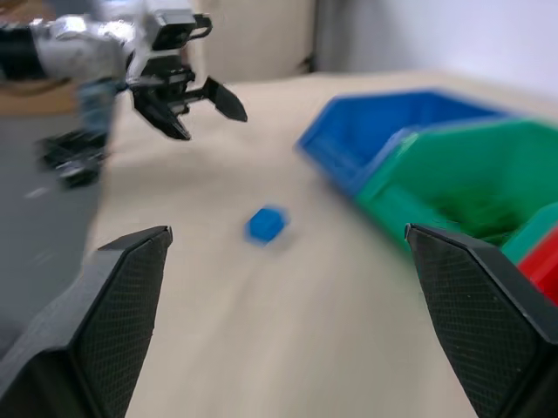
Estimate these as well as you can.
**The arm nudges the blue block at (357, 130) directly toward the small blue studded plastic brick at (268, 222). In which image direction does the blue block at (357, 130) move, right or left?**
left

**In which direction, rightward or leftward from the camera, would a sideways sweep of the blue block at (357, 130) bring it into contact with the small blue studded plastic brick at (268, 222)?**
leftward

